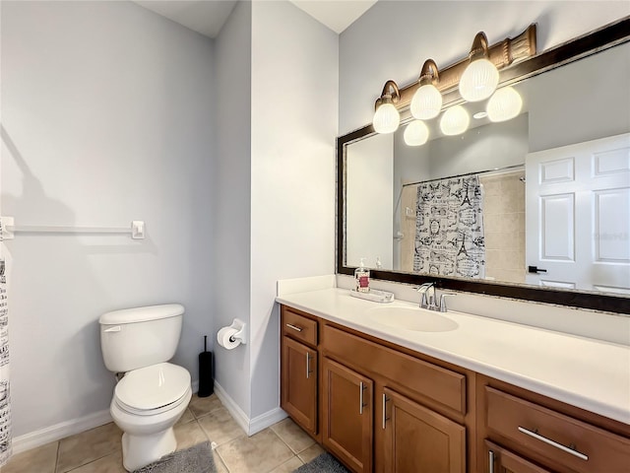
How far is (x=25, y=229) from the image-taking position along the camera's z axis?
1.51m

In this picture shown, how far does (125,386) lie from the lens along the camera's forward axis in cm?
143

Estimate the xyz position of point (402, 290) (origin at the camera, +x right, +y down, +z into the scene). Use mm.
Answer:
(511, 315, 1632)

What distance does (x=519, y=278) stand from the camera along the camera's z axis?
1.18 m

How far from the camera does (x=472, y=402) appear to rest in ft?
2.82

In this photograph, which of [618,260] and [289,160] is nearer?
[618,260]

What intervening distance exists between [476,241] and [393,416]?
2.83 feet

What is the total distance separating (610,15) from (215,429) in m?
2.65

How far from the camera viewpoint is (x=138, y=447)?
1395mm

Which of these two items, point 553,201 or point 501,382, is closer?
point 501,382

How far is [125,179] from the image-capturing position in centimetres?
181

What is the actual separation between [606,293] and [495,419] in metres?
0.62

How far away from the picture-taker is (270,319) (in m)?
1.73

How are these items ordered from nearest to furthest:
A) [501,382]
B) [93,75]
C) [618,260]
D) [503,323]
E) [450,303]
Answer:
[501,382] < [618,260] < [503,323] < [450,303] < [93,75]

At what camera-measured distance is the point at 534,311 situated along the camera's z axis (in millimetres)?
1132

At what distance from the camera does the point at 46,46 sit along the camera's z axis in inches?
62.4

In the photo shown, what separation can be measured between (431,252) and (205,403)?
1821 mm

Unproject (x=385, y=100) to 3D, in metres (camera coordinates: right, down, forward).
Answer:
(0.40, -0.78, 1.60)

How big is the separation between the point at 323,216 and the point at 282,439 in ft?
4.53

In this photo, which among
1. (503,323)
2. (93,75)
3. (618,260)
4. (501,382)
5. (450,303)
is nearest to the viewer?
(501,382)

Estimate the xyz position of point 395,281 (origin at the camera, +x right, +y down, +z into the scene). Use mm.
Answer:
(482, 269, 1671)

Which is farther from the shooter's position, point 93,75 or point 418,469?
point 93,75

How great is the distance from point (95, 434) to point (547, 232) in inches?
101
